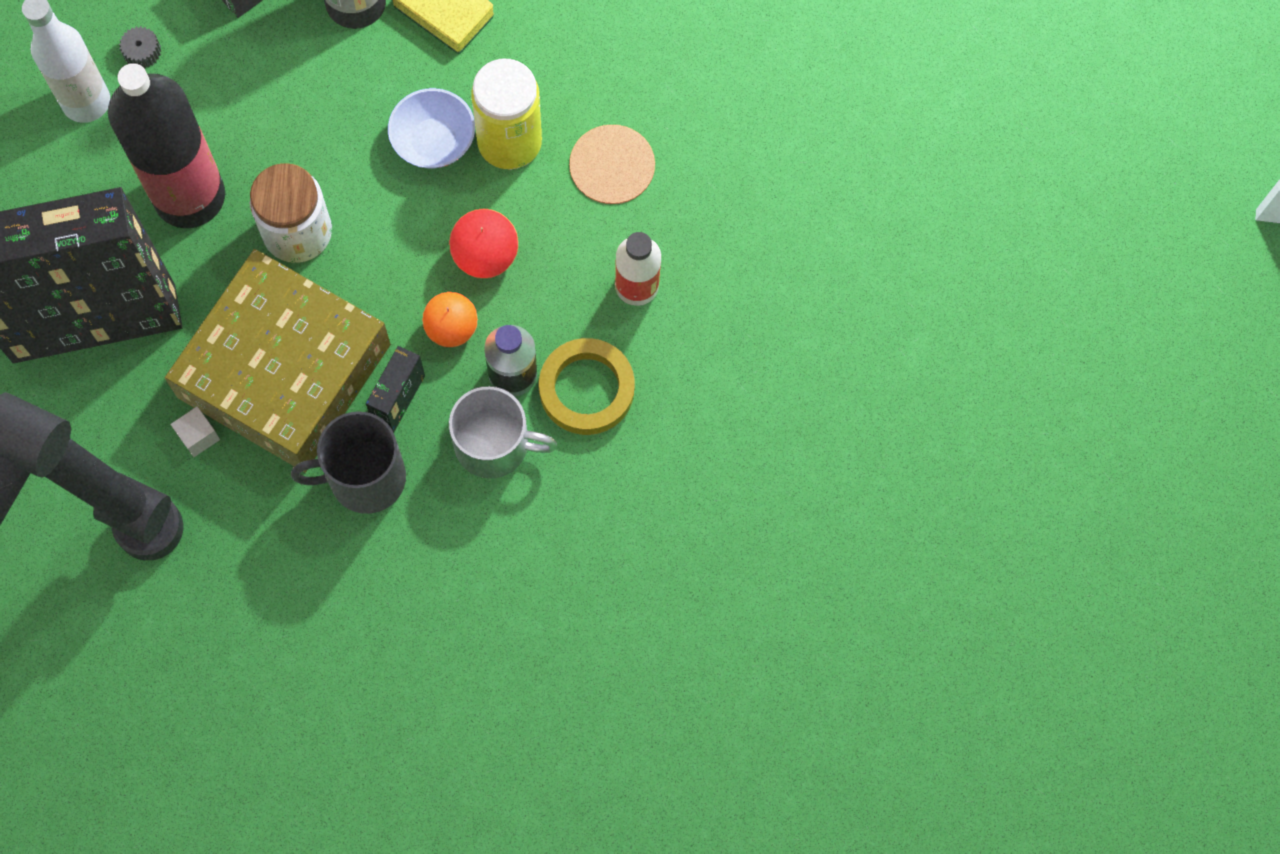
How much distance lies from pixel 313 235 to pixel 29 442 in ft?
2.00

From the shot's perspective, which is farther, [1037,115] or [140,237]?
[1037,115]

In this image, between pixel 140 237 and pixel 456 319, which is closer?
pixel 140 237

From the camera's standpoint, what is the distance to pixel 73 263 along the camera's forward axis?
2.15m

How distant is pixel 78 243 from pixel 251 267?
260 millimetres

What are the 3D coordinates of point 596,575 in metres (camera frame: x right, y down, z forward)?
(-0.050, 0.170, 2.315)

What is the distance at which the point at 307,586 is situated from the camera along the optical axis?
230.4 cm

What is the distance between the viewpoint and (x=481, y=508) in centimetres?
233.5

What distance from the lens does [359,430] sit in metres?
2.31

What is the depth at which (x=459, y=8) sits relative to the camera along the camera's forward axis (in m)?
2.49

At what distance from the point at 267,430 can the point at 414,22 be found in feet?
1.89

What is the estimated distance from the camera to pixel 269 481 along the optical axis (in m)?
2.34

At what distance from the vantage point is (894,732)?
226.9 centimetres

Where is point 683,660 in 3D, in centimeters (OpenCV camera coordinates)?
(4.9, 26.4, 228.8)

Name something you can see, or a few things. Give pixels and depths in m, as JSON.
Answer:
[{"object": "box", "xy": [80, 277], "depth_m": 2.189}, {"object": "gear", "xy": [140, 47], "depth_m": 2.475}]

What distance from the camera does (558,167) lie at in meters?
2.46

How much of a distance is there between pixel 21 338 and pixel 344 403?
37.3cm
